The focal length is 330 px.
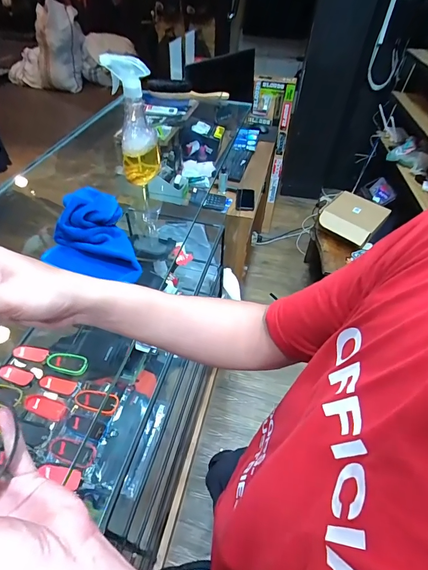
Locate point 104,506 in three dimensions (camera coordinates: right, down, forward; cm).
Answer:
(-26.9, 54.4, 81.7)

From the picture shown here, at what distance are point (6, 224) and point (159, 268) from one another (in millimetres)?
1392

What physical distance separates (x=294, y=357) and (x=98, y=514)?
71.5 cm

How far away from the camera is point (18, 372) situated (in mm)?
673

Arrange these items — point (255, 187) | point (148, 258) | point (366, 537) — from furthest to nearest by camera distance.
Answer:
point (255, 187)
point (148, 258)
point (366, 537)

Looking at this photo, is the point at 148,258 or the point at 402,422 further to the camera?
the point at 148,258

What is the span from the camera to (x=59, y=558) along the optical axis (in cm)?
22.0

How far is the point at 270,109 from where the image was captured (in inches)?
67.91

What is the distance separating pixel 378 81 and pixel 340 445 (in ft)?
7.88

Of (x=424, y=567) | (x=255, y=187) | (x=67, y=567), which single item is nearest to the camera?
(x=424, y=567)

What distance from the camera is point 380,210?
1.60m

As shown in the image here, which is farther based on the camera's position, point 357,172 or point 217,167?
point 357,172

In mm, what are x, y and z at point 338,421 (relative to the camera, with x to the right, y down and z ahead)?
(97, 106, 259)

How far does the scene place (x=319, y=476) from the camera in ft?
0.85

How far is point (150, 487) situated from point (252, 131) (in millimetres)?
1670

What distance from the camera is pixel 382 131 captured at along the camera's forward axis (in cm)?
204.6

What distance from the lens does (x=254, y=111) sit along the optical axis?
5.824ft

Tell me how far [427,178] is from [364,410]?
1793 mm

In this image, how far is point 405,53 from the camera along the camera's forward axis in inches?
71.98

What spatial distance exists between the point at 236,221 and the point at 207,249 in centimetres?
18.2

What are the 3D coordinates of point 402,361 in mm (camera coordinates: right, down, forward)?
(126, 51, 222)

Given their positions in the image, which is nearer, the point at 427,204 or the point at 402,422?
the point at 402,422

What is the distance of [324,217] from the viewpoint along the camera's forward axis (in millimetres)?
1589
